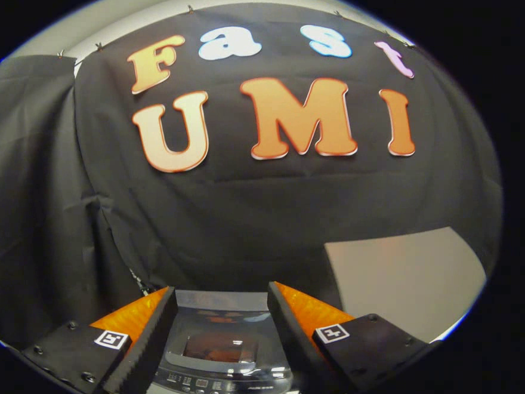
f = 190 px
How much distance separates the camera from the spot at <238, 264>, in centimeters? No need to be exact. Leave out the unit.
72
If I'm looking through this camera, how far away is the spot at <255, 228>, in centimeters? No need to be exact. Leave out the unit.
68
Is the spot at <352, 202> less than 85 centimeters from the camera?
yes
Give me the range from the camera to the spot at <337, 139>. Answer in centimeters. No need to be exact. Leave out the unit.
57
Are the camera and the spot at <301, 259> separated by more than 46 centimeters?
yes
